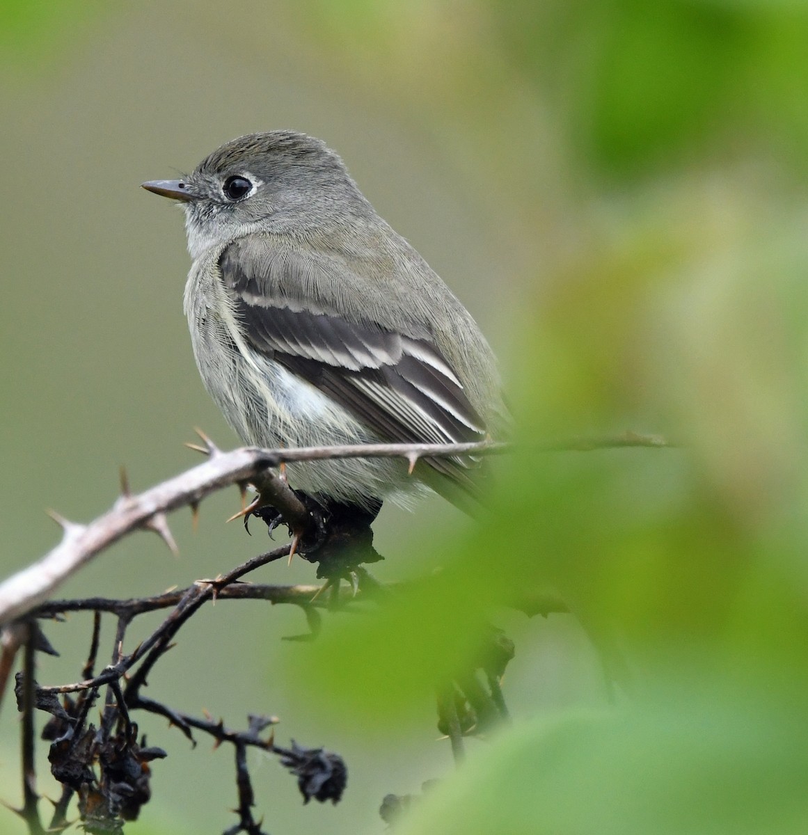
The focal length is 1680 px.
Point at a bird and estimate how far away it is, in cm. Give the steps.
Pixel: (329, 323)
Edge pixels: (209, 156), (463, 506)
Span in the image = √((463 − 209)² + (506 − 156)²) = 432 px
Actual span ≈ 8.6 cm
Depth = focal length × actual span / span in the image = 1680 × 8.6 / 432 = 33.4 cm
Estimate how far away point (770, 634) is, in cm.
15.3
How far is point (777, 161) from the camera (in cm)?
17.6
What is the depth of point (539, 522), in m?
0.153
